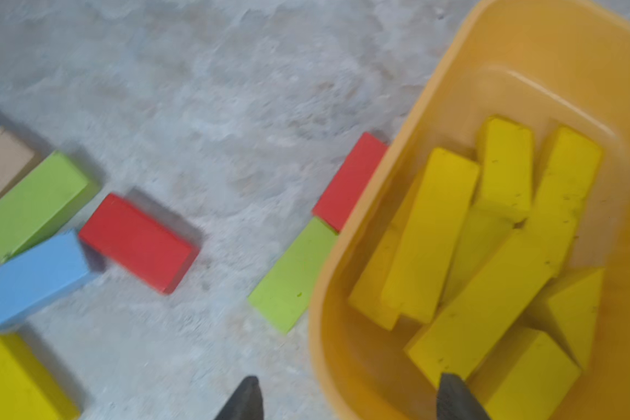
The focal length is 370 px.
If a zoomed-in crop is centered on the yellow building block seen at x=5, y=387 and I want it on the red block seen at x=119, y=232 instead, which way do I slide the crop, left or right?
right
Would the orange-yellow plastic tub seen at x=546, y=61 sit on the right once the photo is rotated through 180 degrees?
no
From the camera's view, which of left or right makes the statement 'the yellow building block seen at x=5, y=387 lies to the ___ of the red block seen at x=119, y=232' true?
left
